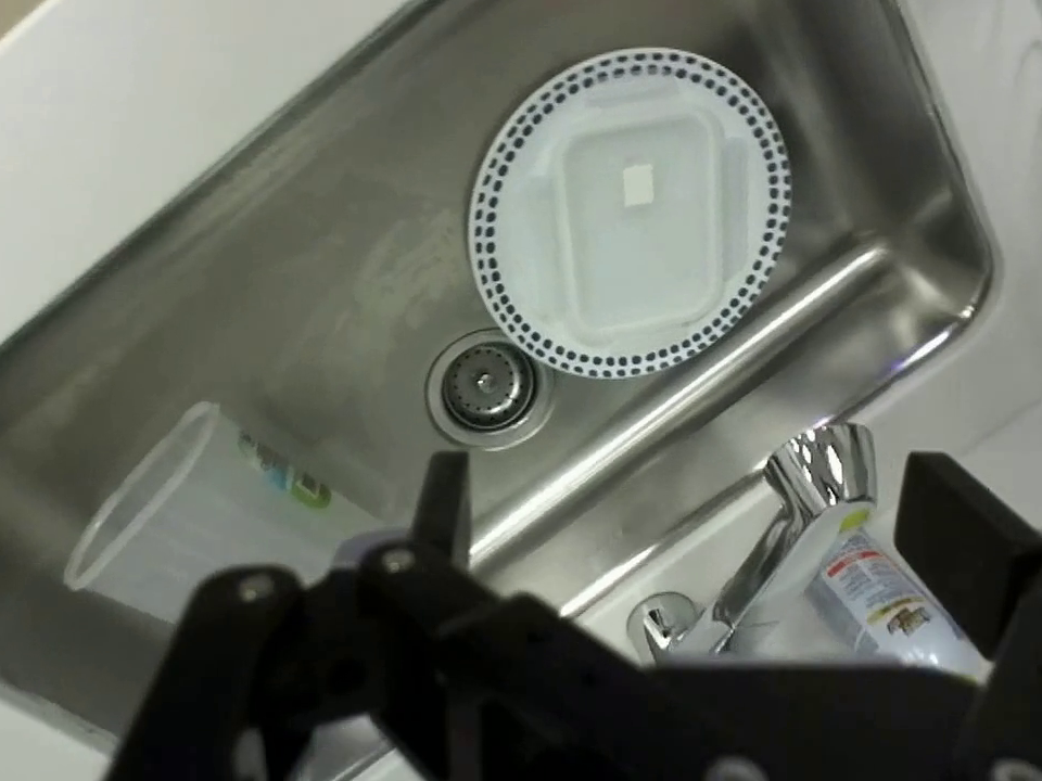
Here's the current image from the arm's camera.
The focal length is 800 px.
For the shortest reach from an image edge to the tap, should the arm enter from the right or left edge?
Right.
Which way, left or right, is the wrong direction to pan the camera to centre the tap?
Left.
